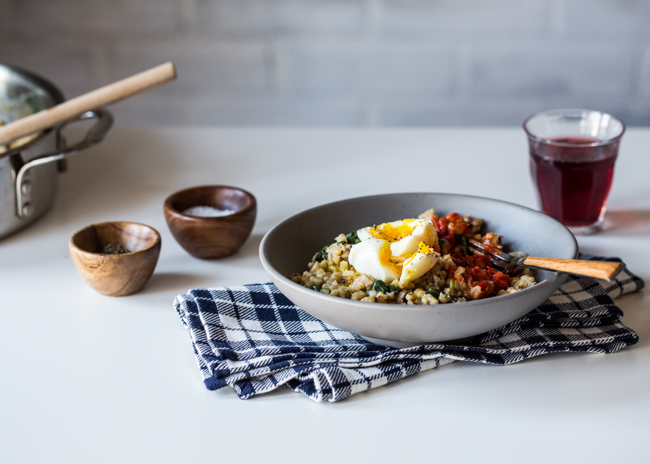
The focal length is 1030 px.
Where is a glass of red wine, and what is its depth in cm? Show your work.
Pixel: (574, 163)
Opposite edges: (570, 109), (578, 234)
Apparent size = √((578 − 570)² + (234 − 109)²) = 125 px
Real size ≈ 10.5 cm
Distance = focal length × real size / apparent size = 1030 × 10.5 / 125 = 86.5 cm
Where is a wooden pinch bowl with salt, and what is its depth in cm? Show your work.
Pixel: (210, 219)
Opposite edges: (167, 220), (255, 218)
Apparent size = √((255 − 167)² + (220 − 218)²) = 88 px
Real size ≈ 7.1 cm
Distance = focal length × real size / apparent size = 1030 × 7.1 / 88 = 83.1 cm
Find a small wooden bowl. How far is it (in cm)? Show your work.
Pixel: (115, 265)
Opposite edges: (71, 257), (159, 254)
Apparent size = √((159 − 71)² + (257 − 254)²) = 88 px
Real size ≈ 6.6 cm
Distance = focal length × real size / apparent size = 1030 × 6.6 / 88 = 77.2 cm
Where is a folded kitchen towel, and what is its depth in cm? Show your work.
Pixel: (356, 365)
Opposite edges: (197, 349), (629, 329)
Apparent size = √((629 − 197)² + (349 − 329)²) = 432 px
Real size ≈ 29.1 cm
Distance = focal length × real size / apparent size = 1030 × 29.1 / 432 = 69.4 cm
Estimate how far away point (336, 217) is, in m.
0.796
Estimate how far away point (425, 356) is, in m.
0.672
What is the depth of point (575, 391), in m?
0.657
